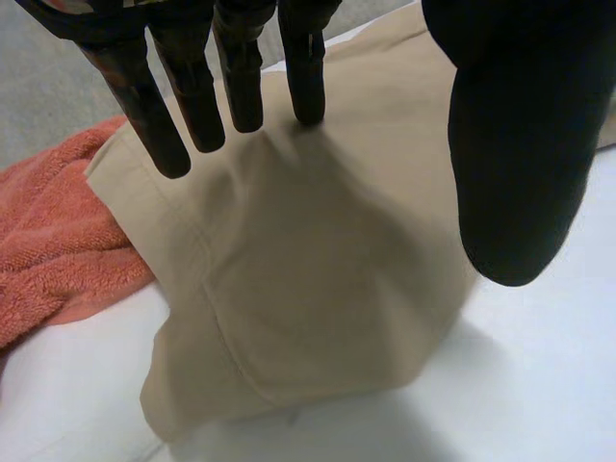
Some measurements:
Between the surface at <110, 252> and the surface at <55, 95>, the one that comes first in depth is the surface at <110, 252>.
Between the surface at <74, 243> and the surface at <1, 136>, the one that comes first in depth is the surface at <74, 243>.
Taking depth into account, the surface at <12, 249> and the orange towel at <48, 250> are 2.1 centimeters apart.
A string stretched from the surface at <55, 95> to the surface at <74, 243> would measure 44.0 centimeters.
The range from the camera to the orange towel at <48, 250> is 22.3 centimeters.
Measured in 3D, the distance from the surface at <53, 280> to the surface at <48, 304> is 1.4 centimeters.
The surface at <12, 249> sits 22.2 centimeters from the camera.
From where the picture was taken, the surface at <53, 280> is about 21.1 centimeters away.
